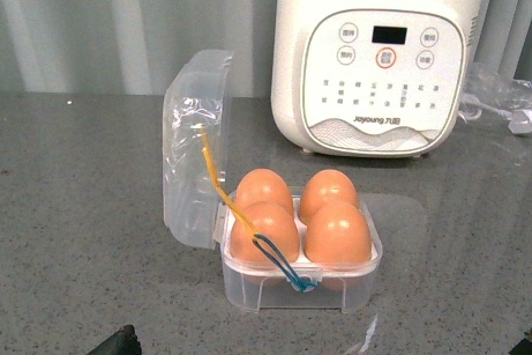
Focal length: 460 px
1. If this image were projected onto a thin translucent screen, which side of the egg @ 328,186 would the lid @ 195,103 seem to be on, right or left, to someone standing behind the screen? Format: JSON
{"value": "right"}
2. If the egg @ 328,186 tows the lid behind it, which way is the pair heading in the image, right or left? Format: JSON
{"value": "right"}
